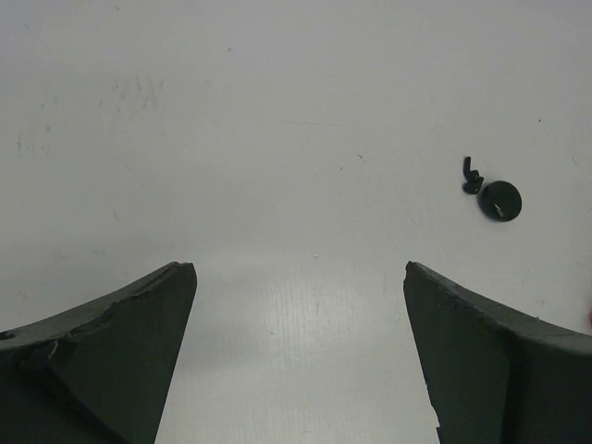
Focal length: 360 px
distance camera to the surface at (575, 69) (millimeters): 523
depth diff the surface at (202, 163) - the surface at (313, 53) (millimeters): -59
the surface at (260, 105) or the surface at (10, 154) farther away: surface at (260, 105)
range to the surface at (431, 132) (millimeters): 425
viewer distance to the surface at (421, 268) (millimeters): 132
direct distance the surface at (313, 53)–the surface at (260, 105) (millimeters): 93
